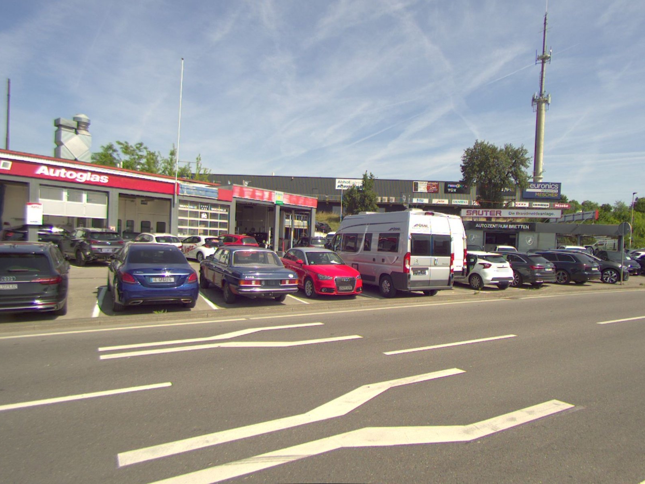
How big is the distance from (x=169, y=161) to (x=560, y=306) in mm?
43515

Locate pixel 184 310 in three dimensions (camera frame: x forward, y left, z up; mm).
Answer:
(8394, 2917, -1394)

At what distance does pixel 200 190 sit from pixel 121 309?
19305 millimetres

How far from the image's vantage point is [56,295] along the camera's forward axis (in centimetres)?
776

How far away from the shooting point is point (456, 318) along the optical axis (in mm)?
8462

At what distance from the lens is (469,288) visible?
48.7ft

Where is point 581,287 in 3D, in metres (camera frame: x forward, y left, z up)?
(15.77, -10.39, -1.77)

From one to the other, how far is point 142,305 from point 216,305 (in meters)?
1.78

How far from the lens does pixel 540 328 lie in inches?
306

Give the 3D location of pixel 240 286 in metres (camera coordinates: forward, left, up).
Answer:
(9.65, 1.98, -1.04)

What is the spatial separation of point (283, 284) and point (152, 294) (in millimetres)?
3115

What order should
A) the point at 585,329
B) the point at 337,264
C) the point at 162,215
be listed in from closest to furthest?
the point at 585,329, the point at 337,264, the point at 162,215

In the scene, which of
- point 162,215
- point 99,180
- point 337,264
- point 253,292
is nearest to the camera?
point 253,292

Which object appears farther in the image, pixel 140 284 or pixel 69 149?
pixel 69 149

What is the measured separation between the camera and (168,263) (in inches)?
341

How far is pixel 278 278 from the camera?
10.1 metres

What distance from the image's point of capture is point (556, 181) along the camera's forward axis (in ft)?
252

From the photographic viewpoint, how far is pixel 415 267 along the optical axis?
12083 millimetres

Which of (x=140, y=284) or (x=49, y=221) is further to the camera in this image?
(x=49, y=221)

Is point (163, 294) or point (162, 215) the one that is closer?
point (163, 294)

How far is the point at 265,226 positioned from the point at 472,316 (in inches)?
1291

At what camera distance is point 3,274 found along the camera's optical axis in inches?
285

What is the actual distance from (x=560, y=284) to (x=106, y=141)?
43.0 meters
